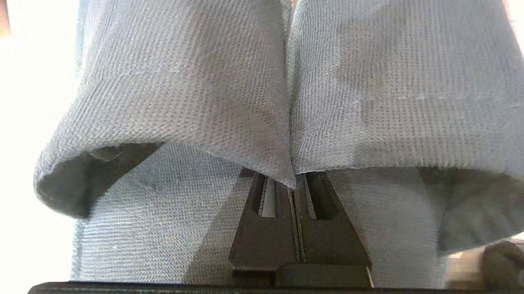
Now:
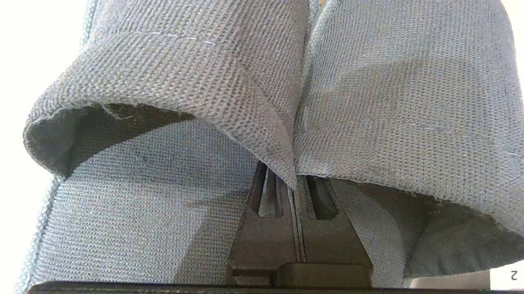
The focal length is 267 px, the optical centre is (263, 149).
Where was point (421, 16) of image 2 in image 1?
out of view
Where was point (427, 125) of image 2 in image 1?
moved
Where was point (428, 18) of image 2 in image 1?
out of view
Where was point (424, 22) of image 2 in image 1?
out of view
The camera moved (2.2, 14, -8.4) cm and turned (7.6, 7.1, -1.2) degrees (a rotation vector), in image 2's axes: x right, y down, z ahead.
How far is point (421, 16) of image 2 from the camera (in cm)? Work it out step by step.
In image 1: out of view, so can't triangulate
Depth ~ 13.3 cm
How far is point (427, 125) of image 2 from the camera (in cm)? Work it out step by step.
In image 1: it moved, so can't triangulate
Depth ~ 10.9 cm
